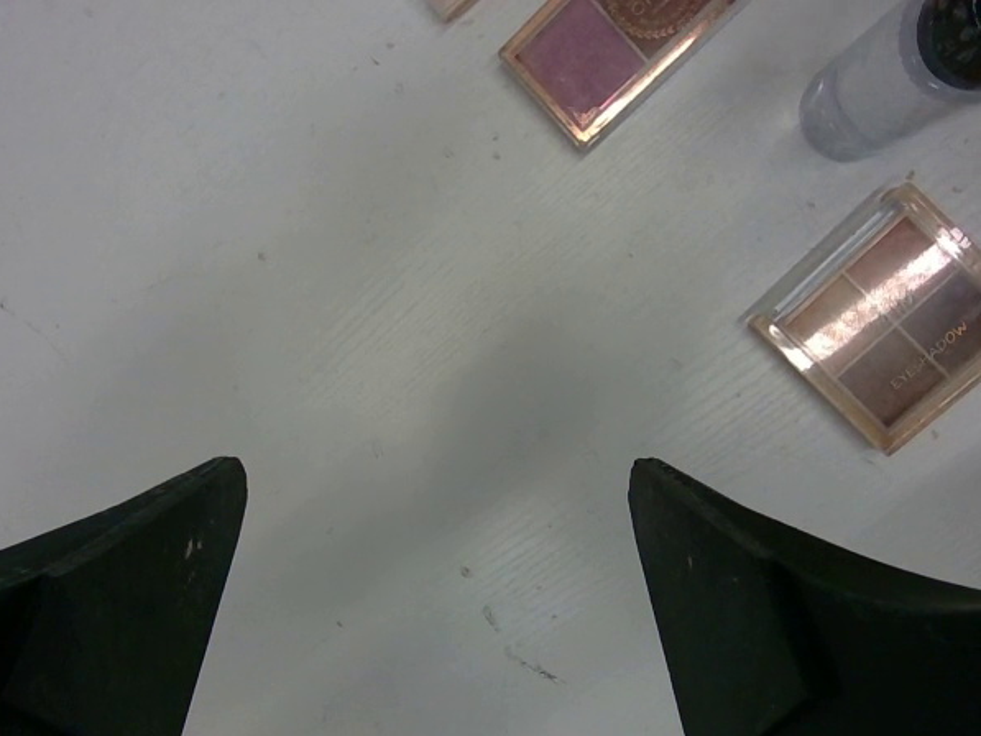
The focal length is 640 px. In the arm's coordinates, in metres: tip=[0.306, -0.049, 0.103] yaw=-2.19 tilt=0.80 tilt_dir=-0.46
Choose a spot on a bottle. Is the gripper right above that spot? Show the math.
Bottle: pixel (909, 73)
Where the gripper would land: (488, 417)
Gap right in the picture ≈ 0.114 m
Gap up in the picture ≈ 0.097 m
Picture right, in the arm's axes = (cos(yaw), sin(yaw)) = (cos(-2.19), sin(-2.19)) = (-0.580, -0.814)
Picture up, in the arm's axes = (-sin(yaw), cos(yaw)) = (0.814, -0.580)
Move = gap right × picture right + gap up × picture up = 0.114 × (-0.580, -0.814) + 0.097 × (0.814, -0.580) = (0.013, -0.149) m
Target = tip + move = (0.306, -0.049) + (0.013, -0.149) = (0.319, -0.198) m
Length of the move = √(0.013² + (-0.149)²) = 0.150 m
Lined up (within 0.02 m)? 0.150 ≥ 0.02, so no
